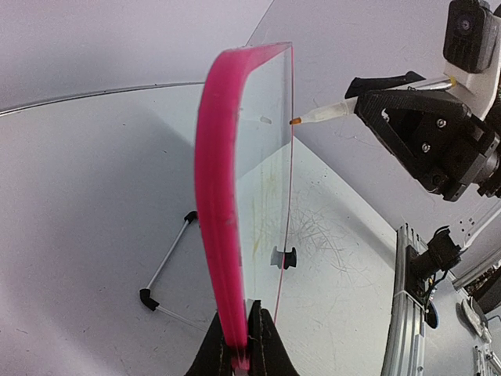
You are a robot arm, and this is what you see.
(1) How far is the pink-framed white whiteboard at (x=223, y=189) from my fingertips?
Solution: 6.7 centimetres.
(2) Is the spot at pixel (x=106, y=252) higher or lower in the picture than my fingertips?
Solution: Higher.
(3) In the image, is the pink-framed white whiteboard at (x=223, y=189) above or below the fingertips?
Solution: Above.
